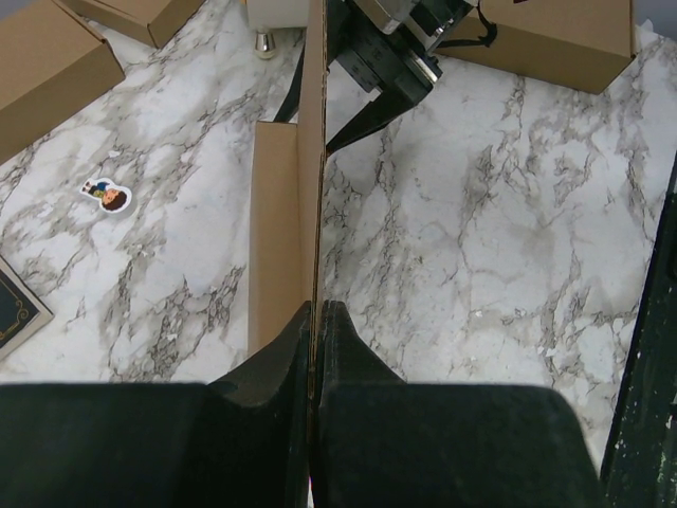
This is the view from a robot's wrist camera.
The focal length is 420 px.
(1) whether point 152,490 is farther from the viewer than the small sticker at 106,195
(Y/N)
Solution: N
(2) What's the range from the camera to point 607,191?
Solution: Approx. 47.0 centimeters
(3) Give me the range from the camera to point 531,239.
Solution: Approx. 44.0 centimeters
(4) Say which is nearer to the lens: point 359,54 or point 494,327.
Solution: Point 359,54
